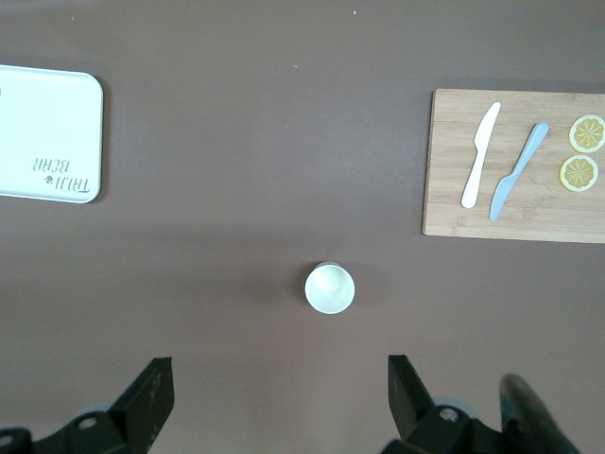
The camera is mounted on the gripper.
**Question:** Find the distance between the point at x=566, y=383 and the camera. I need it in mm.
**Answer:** Roughly 639 mm from the viewpoint.

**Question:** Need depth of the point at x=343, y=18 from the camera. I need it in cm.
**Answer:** Around 59.1 cm.

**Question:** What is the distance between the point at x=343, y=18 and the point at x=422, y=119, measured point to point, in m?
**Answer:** roughly 0.208 m

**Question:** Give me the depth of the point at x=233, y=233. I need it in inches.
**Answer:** Its depth is about 25.1 in.

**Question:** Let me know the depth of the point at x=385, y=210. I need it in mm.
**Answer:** It's 621 mm away.

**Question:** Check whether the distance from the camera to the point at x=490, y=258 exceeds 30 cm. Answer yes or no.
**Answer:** yes

